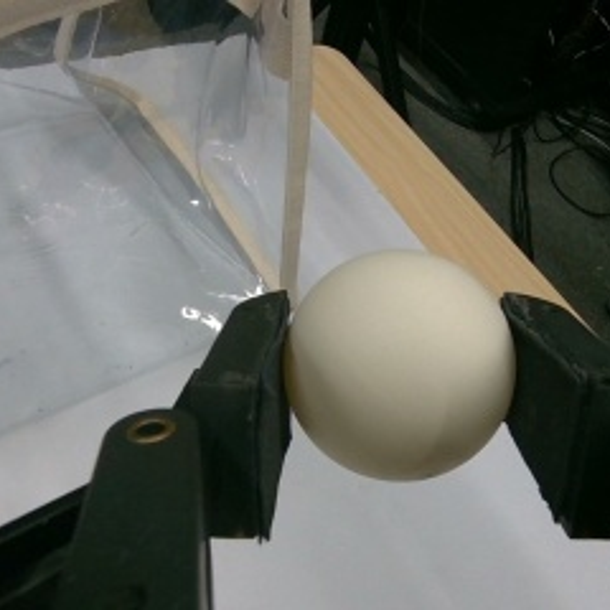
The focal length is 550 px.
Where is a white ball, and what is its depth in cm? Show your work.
Location: (400, 349)
Edge pixels: (400, 252), (400, 479)
Span in pixels = 479 - 252 = 227 px
Actual span ≈ 3.6 cm
Distance from the camera = focal length · actual span / span in pixels = 550 · 3.6 / 227 = 8.7 cm
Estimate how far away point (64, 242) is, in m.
0.333
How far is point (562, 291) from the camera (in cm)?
132.8
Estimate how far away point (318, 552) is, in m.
0.273
